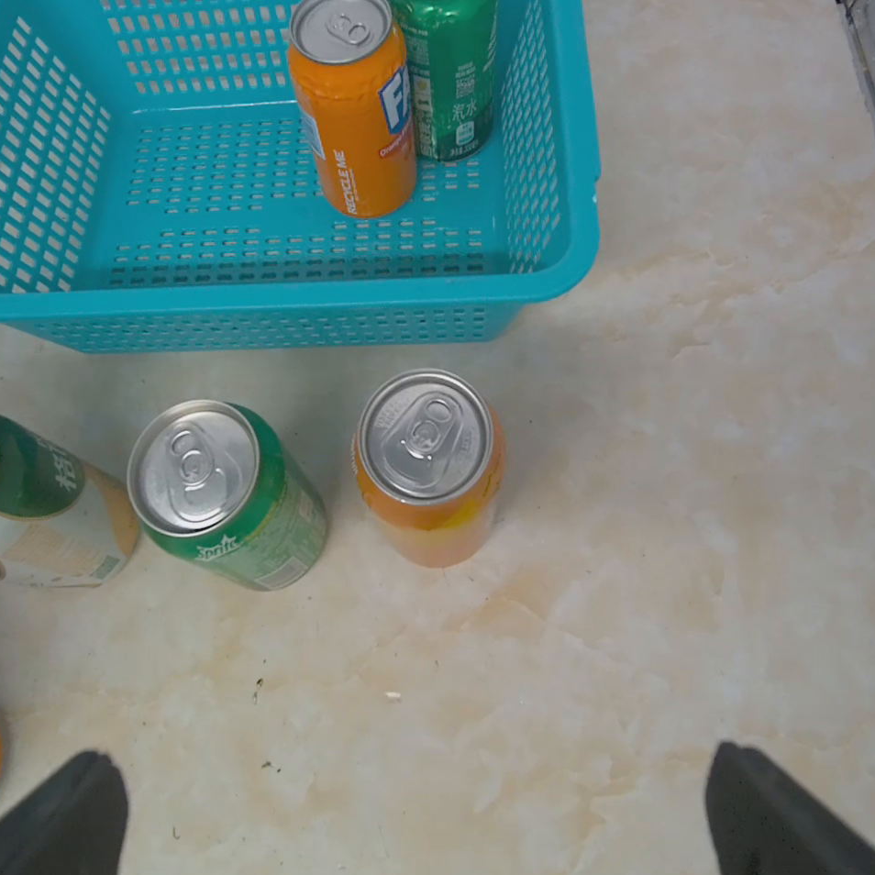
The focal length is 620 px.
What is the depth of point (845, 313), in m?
0.37
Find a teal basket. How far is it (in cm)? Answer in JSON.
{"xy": [115, 215], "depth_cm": 43.0}
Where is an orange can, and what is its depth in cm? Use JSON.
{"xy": [348, 47], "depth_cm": 31.2}
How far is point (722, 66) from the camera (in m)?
0.45
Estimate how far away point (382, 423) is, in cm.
24.7
